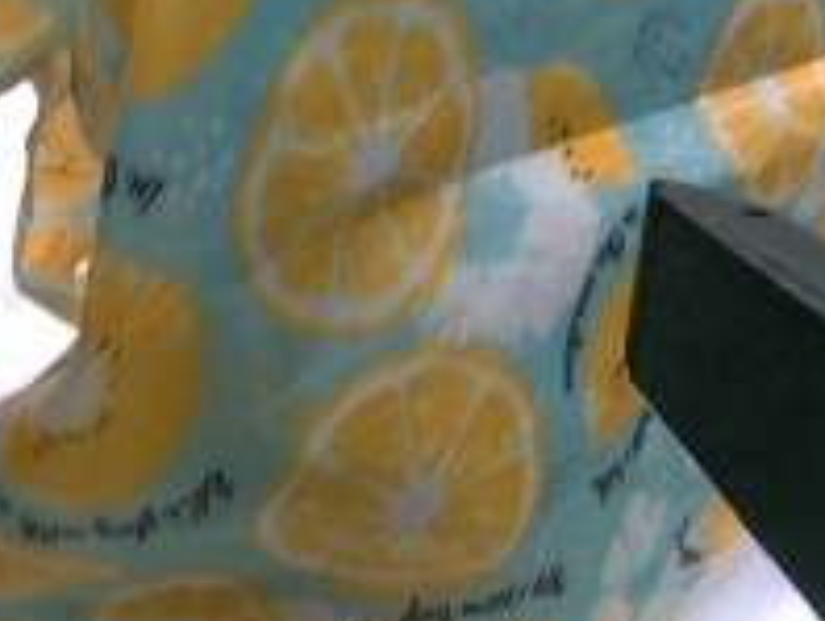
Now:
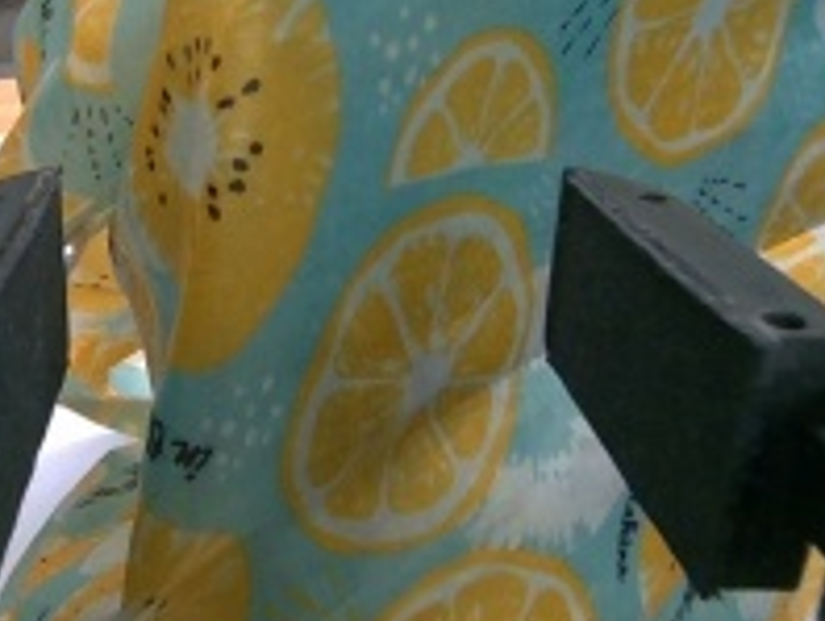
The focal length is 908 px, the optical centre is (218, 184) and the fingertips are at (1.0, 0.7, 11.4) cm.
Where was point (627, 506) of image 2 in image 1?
[574, 324]
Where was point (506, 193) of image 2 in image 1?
out of view
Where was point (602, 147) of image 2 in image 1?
out of view
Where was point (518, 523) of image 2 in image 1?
[466, 320]
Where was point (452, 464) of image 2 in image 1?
[401, 258]
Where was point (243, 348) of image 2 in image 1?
[192, 78]
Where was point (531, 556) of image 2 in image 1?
[478, 354]
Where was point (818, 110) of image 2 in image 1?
out of view
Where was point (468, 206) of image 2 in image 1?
out of view
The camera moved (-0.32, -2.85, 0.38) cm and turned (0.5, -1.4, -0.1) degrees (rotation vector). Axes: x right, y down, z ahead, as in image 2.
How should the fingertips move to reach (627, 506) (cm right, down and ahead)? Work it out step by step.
In image 1: (574, 324)
Lens distortion: small
Corrected for the turn = (574, 324) rotated by (-0.5, 1.4, 0.1) degrees = (600, 334)
Disparity in y = 334 - 506 = -172 px
Pixels from centre = 334 - 184 = 150 px
Depth = (focal length × move down - pixels from centre × move ahead) / disparity = (908 × (-2.85) - 150 × 0.38) / (-172) = (-2587.8 - 57) / (-172) = -2644.8 / (-172) = 15.4 cm
Right of the camera = (x - centre x) × depth / focal length = (627 - 218) × 15.4 / 908 = 6.9 cm
Down from the camera = (y - centre y) × depth / focal length = (506 - 184) × 15.4 / 908 = 5.5 cm
Offset = (right, down, depth) - fingertips = (6.9, 5.5, 15.4) - (1.0, 0.7, 11.4) = (5.9, 4.8, 4.0) cm
Between the fingers? no
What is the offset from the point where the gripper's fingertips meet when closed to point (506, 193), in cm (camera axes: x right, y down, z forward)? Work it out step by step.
In image 1: out of view, so can't triangulate
Estimated depth ≈ 12.4 cm
Right of the camera = (x - centre x) × depth / focal length = (506 - 218) × 12.4 / 908 = 3.9 cm
Down from the camera = (y - centre y) × depth / focal length = (193 - 184) × 12.4 / 908 = 0.1 cm
Offset = (right, down, depth) - fingertips = (3.9, 0.1, 12.4) - (1.0, 0.7, 11.4) = (2.9, -0.6, 1.0) cm
Between the fingers? maybe
